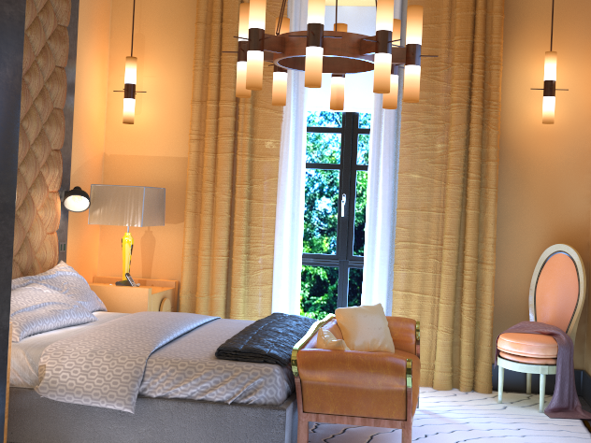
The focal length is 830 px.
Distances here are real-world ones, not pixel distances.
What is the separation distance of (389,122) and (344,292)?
1466mm

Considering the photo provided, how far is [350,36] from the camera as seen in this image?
436cm

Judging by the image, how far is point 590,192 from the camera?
6.21 meters

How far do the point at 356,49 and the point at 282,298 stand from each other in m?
2.62

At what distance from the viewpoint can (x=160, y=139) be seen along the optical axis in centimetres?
680

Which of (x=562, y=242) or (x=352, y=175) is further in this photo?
(x=352, y=175)

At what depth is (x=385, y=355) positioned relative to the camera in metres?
4.19

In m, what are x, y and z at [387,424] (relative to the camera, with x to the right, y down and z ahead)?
(0.47, 1.02, 4.20)

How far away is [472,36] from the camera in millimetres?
6162

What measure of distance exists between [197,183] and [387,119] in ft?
5.19

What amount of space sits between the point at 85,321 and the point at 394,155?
2604 mm

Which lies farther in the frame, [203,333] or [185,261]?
[185,261]

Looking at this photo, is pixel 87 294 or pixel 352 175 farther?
pixel 352 175

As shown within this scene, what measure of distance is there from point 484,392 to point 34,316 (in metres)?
3.27

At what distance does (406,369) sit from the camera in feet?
13.6

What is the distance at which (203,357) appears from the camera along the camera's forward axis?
14.2 ft

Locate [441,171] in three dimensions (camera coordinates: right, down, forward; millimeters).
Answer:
(1115, -381, 6269)

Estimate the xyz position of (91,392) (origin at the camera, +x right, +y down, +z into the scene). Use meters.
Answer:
(-1.02, 0.85, 4.21)

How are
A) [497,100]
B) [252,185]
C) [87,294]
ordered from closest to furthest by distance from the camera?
[87,294]
[497,100]
[252,185]

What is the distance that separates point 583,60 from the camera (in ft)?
20.4

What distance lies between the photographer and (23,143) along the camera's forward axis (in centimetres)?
540

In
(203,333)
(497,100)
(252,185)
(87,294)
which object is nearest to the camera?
(203,333)

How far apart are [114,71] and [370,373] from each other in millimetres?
3848
